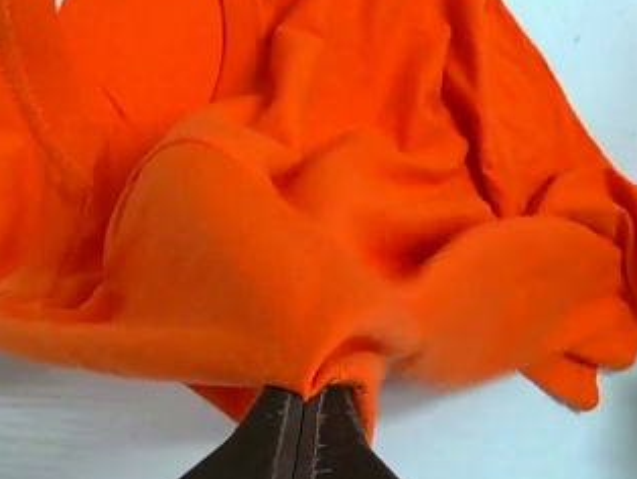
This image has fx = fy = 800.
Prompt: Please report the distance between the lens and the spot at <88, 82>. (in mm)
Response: Approximately 361 millimeters.

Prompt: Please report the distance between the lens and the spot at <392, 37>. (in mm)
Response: Approximately 454 millimeters.

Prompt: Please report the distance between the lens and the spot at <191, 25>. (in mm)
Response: Approximately 397 millimeters.

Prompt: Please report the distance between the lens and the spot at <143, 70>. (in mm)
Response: Approximately 379 millimeters.

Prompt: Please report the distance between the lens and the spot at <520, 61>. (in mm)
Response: Approximately 518 millimeters.

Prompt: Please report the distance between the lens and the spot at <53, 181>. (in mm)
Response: Approximately 338 millimeters.

